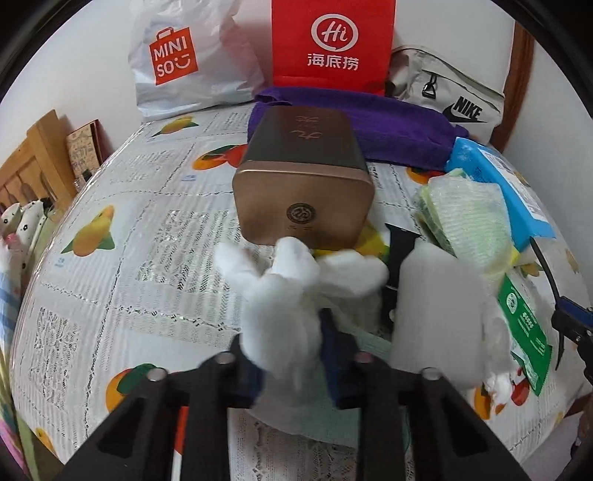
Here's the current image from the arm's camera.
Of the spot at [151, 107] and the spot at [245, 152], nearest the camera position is the spot at [245, 152].
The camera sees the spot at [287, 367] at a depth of eight centimetres.
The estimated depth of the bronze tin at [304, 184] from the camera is twelve centimetres.
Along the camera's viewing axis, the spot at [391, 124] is thirty-one centimetres out.
